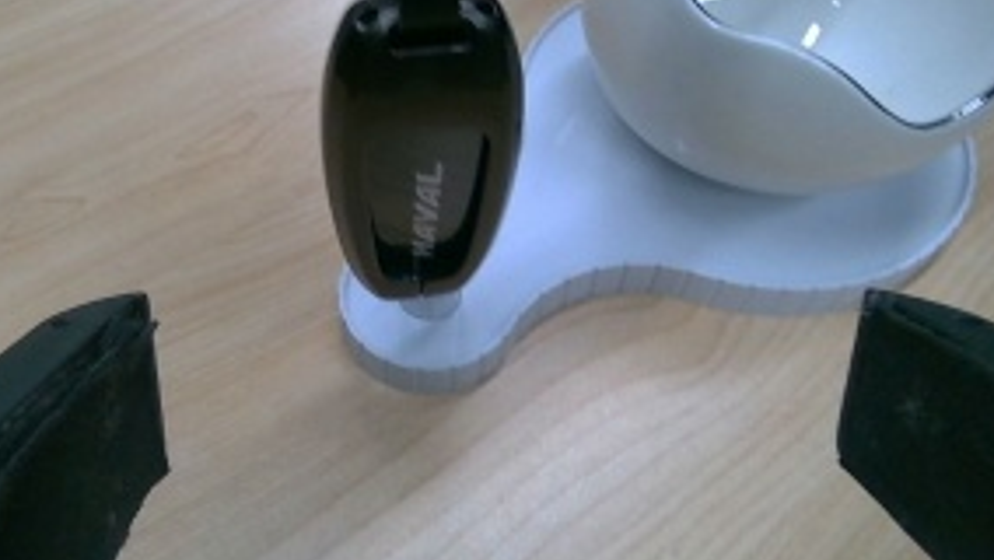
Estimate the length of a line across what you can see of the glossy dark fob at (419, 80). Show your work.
Real span ≈ 3.6 cm
Edges: (327, 80), (519, 80)
Span in pixels = 519 - 327 = 192 px
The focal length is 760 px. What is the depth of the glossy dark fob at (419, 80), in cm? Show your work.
Distance = focal length · real span / span in pixels = 760 · 3.6 / 192 = 14.2 cm
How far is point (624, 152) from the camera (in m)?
0.274
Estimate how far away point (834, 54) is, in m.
0.279
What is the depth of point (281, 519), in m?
0.214
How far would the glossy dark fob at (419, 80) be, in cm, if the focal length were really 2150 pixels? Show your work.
Distance = focal length · real span / span in pixels = 2150 · 3.6 / 192 = 40.3 cm
